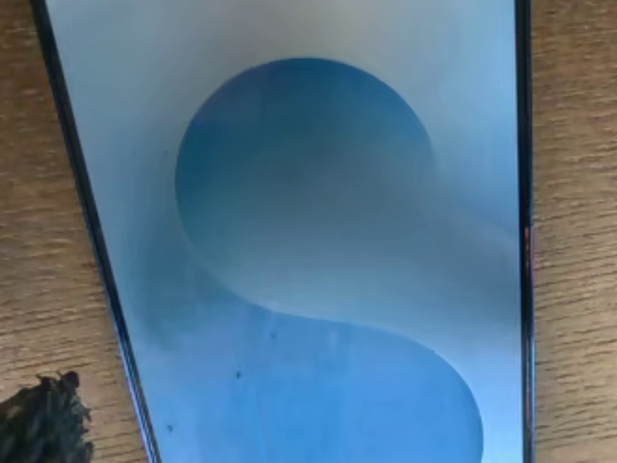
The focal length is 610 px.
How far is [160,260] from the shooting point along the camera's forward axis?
111mm

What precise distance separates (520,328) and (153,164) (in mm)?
73

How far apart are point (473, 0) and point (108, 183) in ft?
0.221

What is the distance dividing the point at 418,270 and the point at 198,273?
3.9 centimetres

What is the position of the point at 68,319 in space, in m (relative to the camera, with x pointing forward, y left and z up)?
(0.126, 0.047, -0.017)

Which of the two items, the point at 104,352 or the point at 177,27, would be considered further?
the point at 104,352

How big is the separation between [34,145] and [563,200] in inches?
3.87

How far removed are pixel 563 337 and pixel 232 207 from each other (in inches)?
2.87

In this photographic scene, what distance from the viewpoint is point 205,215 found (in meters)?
0.108

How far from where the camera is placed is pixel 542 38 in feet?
0.339

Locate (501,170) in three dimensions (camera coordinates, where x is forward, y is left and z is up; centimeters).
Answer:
(10.2, -3.3, 1.1)

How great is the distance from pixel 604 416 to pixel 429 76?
8.6cm

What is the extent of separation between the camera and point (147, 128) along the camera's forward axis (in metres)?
0.103

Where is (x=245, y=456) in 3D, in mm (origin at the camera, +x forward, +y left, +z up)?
(125, 12, -45)

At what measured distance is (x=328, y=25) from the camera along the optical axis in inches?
3.77

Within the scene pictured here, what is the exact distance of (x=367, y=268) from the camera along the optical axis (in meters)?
0.109

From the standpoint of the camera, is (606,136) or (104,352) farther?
(104,352)

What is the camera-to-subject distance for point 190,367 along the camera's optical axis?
11.9cm

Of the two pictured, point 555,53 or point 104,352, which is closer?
point 555,53

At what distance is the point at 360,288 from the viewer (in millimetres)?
111

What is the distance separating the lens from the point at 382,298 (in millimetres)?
111
